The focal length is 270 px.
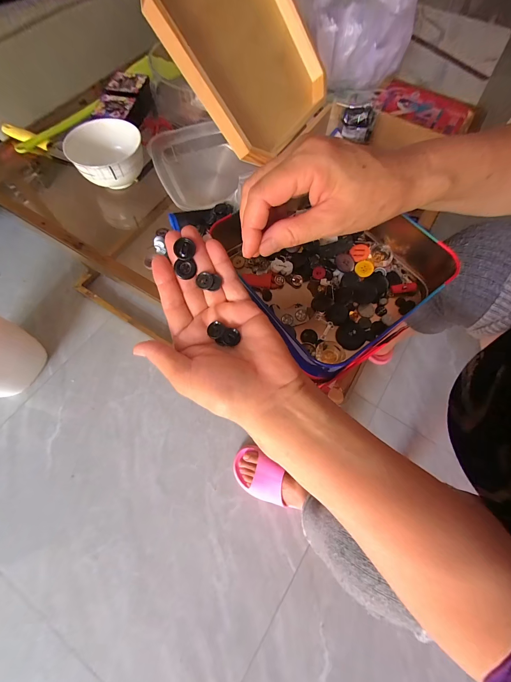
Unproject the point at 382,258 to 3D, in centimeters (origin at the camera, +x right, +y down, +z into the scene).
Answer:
(14.9, -9.7, 31.8)

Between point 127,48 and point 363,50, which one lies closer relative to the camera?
point 363,50

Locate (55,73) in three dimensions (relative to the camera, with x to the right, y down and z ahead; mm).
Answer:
(-608, -813, 826)

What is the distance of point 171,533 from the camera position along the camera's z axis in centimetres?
63.4

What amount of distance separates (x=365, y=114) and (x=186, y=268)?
468mm

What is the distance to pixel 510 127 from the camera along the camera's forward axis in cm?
22.6

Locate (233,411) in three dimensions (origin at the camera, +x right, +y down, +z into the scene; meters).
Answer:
(-0.015, 0.048, 0.185)

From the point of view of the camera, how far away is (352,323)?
0.948 feet

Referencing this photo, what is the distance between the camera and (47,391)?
29.78 inches

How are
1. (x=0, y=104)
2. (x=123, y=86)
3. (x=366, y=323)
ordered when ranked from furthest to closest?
(x=0, y=104), (x=123, y=86), (x=366, y=323)

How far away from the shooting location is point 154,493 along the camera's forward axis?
2.184 ft

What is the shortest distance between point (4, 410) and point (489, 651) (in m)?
1.005

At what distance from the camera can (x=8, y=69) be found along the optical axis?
762 millimetres

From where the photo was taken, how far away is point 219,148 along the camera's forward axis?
0.537 meters

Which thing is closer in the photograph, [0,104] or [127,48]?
[0,104]

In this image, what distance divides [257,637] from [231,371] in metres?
0.715

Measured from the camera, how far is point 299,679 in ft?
1.797

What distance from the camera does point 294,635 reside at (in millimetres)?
575

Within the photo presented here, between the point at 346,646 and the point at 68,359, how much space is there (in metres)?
0.972

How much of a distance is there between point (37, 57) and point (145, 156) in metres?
0.702

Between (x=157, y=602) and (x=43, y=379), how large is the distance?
2.050 feet

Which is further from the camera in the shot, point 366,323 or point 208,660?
point 208,660

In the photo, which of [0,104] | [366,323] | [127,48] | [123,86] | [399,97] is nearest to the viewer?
[366,323]
